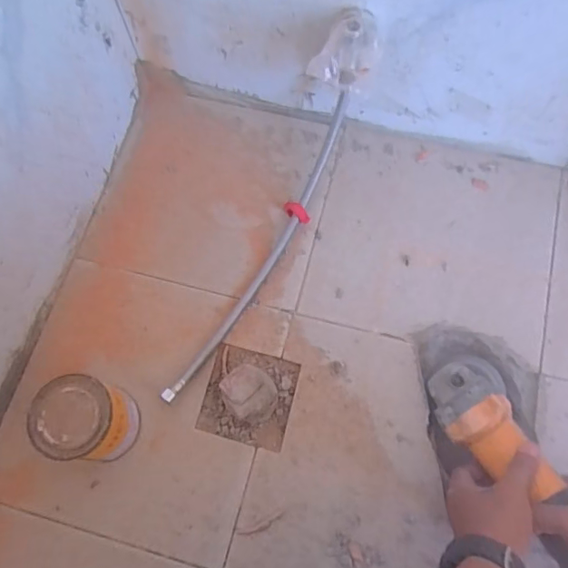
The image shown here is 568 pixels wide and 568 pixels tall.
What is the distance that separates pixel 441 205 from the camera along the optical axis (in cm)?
68.0

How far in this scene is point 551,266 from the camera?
653 mm

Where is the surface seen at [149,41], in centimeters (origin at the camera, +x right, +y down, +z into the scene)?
(-18.1, -32.7, 68.9)

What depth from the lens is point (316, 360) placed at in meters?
0.616

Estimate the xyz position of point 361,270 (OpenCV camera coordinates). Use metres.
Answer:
(0.099, -0.017, 0.657)

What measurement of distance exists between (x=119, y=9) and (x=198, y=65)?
115 mm

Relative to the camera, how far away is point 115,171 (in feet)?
2.341

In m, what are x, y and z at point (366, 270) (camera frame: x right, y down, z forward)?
(0.105, -0.017, 0.656)

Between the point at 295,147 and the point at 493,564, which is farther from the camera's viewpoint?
the point at 295,147

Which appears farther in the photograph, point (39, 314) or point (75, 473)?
point (39, 314)

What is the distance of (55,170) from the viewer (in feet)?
1.927

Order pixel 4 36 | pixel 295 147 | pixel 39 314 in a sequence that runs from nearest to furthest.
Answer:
pixel 4 36 → pixel 39 314 → pixel 295 147

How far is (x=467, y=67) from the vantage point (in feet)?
1.929

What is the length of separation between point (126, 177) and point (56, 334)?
0.771 feet

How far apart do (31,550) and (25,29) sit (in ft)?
1.769

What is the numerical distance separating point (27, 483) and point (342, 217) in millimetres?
493

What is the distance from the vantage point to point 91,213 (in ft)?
2.246

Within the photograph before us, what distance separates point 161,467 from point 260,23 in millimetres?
525

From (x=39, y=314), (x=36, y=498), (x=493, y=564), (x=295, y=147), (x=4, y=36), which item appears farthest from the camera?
(x=295, y=147)

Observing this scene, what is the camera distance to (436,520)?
0.554 metres

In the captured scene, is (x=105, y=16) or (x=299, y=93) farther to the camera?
(x=299, y=93)

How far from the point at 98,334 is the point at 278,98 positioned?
396mm

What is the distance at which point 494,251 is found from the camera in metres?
0.660
